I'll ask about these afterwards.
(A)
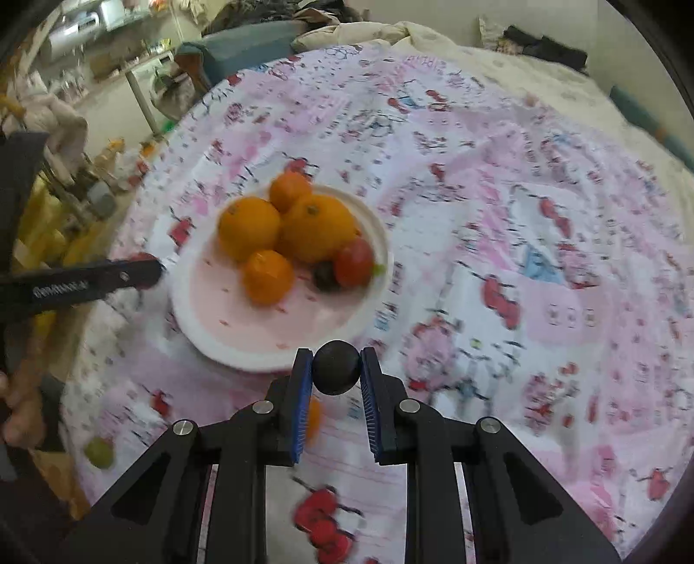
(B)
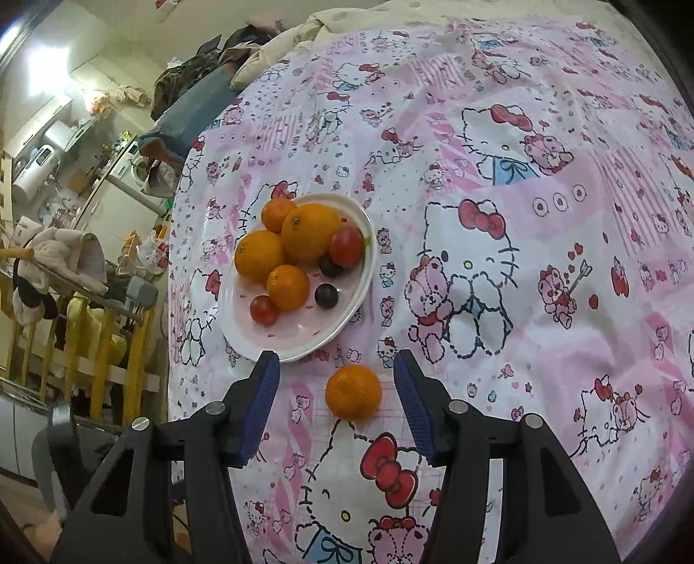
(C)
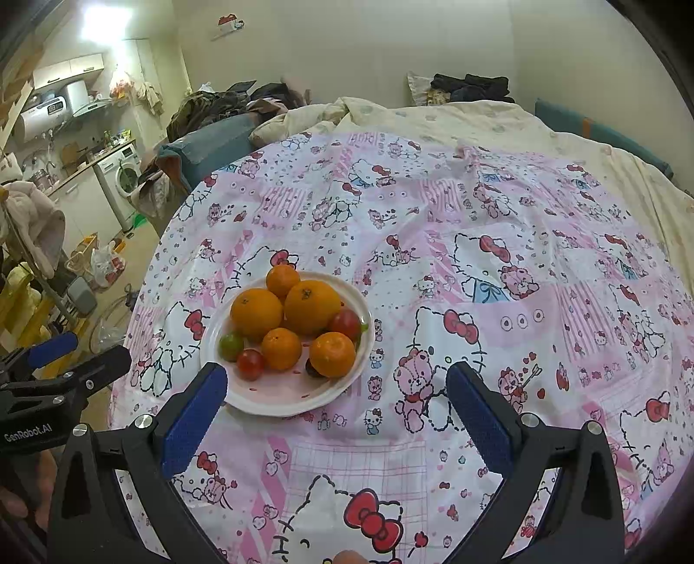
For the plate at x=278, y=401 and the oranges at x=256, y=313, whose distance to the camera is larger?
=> The oranges.
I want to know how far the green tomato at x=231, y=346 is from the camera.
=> 278 millimeters.
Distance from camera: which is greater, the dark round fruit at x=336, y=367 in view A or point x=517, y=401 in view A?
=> Point x=517, y=401 in view A.
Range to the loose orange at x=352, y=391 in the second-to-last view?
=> 179 millimeters.
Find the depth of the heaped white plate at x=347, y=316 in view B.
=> 212 millimeters.
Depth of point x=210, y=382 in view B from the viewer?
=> 281 millimeters.
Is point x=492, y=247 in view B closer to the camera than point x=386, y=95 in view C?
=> Yes.
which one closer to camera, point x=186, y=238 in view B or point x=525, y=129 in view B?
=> Point x=525, y=129 in view B.
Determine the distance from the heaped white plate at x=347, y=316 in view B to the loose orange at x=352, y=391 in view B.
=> 60 millimeters.
